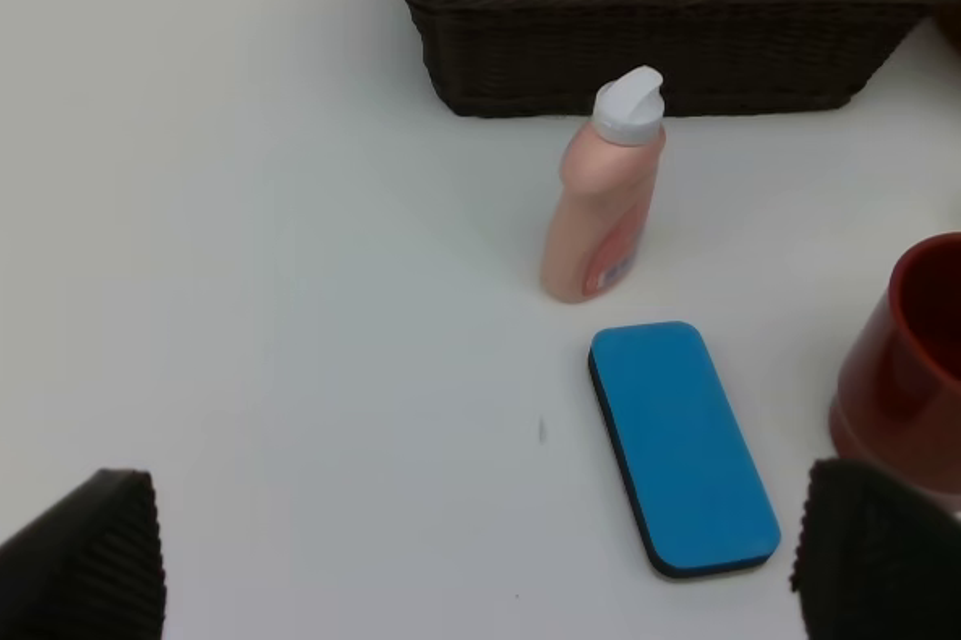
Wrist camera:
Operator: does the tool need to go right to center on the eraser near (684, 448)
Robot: yes
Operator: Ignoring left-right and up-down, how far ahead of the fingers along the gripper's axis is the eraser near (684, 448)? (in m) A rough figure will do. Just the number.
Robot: 0.25
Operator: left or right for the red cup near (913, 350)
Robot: right
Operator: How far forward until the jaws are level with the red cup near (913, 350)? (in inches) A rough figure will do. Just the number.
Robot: 9
